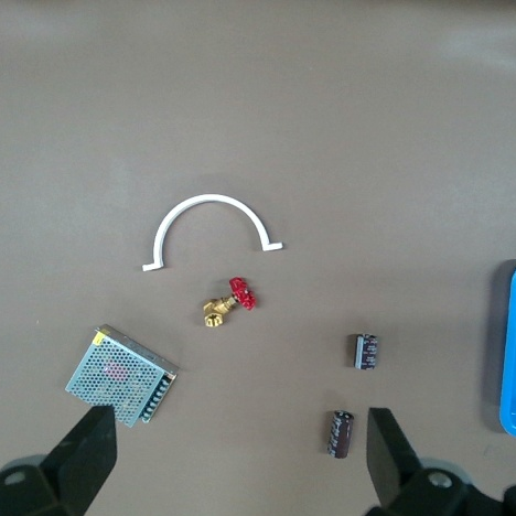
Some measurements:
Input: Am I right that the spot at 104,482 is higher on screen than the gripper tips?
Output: No.
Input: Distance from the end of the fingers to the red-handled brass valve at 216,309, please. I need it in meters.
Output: I'd put it at 0.440m.
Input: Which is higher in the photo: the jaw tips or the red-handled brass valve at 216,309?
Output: The red-handled brass valve at 216,309 is higher in the photo.
